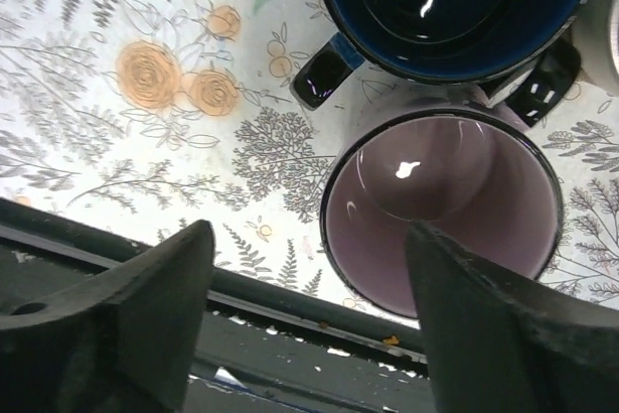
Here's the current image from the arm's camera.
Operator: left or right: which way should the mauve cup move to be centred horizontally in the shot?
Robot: Left.
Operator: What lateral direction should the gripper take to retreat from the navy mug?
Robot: Left.
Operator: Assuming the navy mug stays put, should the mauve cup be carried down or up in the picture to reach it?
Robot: Up.
